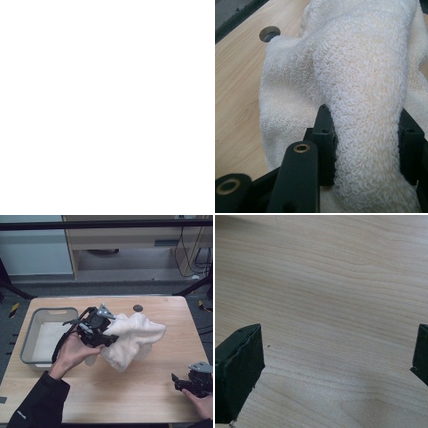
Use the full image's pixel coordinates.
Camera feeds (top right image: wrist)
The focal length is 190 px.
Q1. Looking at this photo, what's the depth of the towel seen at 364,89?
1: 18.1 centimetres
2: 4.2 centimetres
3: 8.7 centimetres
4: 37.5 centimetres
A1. 3

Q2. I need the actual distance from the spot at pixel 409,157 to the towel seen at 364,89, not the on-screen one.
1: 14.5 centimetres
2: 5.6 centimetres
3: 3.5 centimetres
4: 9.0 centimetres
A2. 3

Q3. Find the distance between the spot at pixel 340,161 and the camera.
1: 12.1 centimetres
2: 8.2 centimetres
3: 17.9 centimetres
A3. 2

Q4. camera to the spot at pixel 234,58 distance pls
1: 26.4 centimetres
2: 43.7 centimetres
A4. 2

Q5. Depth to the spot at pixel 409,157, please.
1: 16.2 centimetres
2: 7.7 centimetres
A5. 2

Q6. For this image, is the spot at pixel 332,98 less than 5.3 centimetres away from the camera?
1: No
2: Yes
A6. 1

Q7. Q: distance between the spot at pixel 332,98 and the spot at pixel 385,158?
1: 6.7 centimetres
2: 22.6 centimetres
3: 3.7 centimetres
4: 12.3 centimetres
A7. 3

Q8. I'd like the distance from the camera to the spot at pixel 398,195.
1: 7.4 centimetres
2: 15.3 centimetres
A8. 1

